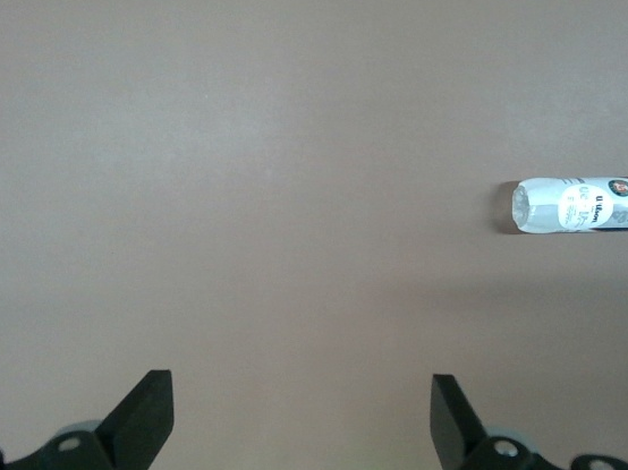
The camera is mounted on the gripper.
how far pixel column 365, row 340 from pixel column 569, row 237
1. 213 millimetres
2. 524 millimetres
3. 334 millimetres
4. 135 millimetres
3. 334 millimetres
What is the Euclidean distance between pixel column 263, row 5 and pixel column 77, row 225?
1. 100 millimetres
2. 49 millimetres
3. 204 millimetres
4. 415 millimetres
4. 415 millimetres
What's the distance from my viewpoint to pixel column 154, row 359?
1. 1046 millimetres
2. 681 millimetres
2. 681 millimetres
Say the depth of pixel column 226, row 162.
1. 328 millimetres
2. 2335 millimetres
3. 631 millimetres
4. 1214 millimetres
3. 631 millimetres
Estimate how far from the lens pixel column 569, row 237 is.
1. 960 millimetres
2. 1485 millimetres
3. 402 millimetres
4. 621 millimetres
4. 621 millimetres
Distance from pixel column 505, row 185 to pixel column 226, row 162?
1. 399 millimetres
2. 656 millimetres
1. 399 millimetres
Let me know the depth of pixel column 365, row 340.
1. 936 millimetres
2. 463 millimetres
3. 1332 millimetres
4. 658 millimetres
4. 658 millimetres
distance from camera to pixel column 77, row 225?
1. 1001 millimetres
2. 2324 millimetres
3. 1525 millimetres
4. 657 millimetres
4. 657 millimetres
